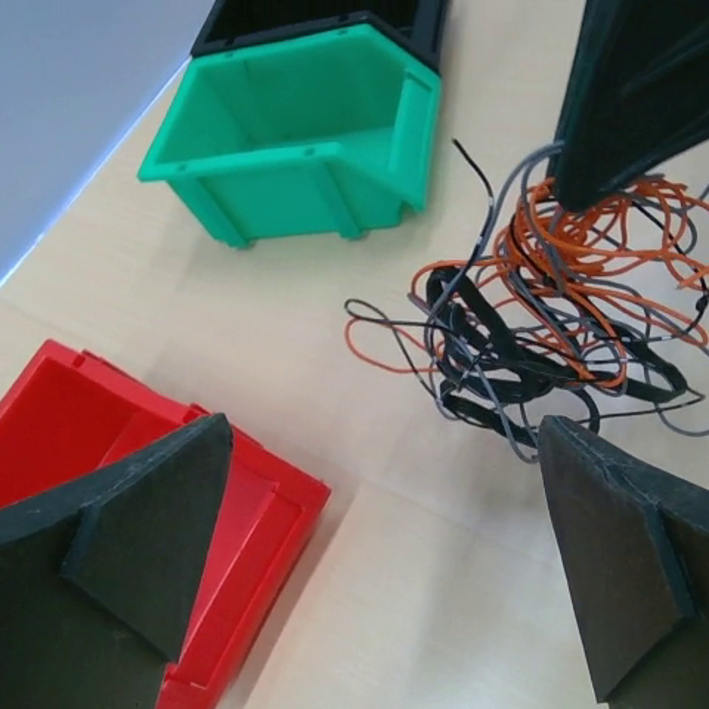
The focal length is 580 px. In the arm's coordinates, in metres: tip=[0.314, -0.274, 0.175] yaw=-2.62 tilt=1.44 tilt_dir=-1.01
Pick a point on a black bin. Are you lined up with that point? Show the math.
Black bin: pixel (240, 22)
Going straight down, the gripper lands at: (491, 558)
Gap right in the image ≈ -0.155 m
Gap up in the image ≈ 0.414 m
Image right, in the arm's axes = (cos(yaw), sin(yaw)) = (cos(-2.62), sin(-2.62)) = (-0.867, -0.498)
Image up, in the arm's axes = (-sin(yaw), cos(yaw)) = (0.498, -0.867)
Move = gap right × image right + gap up × image up = -0.155 × (-0.867, -0.498) + 0.414 × (0.498, -0.867) = (0.341, -0.282) m
Target = tip + move = (0.314, -0.274) + (0.341, -0.282) = (0.655, -0.556) m
Distance to move = √(0.341² + (-0.282)²) = 0.442 m
Lined up (within 0.02 m)? 0.442 ≥ 0.02, so no
